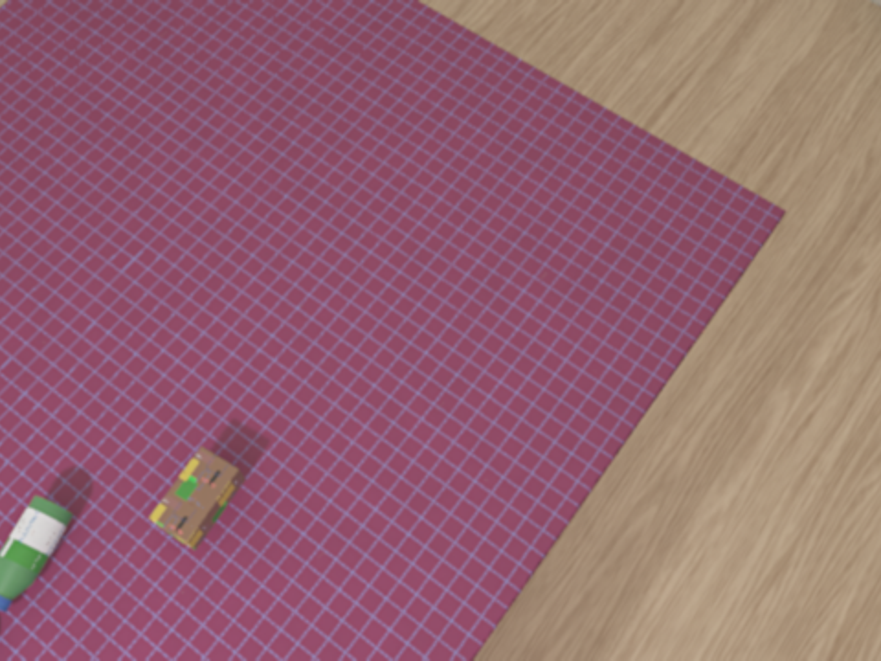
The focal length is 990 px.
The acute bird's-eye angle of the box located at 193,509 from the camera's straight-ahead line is 30°.
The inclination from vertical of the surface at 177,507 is 90°.
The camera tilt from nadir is 25°.
